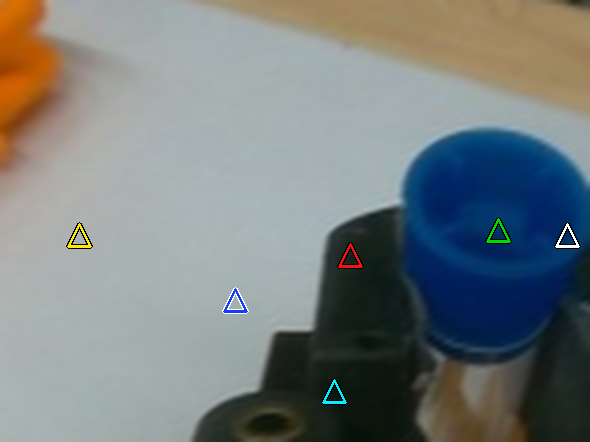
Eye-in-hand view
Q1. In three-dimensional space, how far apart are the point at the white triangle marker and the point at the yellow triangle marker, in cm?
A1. Around 25.2 centimeters

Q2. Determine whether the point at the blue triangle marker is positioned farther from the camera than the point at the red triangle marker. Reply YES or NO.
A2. YES

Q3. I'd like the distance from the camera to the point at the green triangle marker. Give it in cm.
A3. Around 8.8 centimeters

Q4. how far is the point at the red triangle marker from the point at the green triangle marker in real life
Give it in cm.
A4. Around 1.6 centimeters

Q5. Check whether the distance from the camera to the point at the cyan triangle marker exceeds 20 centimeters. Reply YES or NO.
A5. NO

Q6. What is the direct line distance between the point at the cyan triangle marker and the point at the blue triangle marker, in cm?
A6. Around 21.2 centimeters

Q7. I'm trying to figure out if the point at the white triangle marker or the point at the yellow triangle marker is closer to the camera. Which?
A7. The point at the white triangle marker

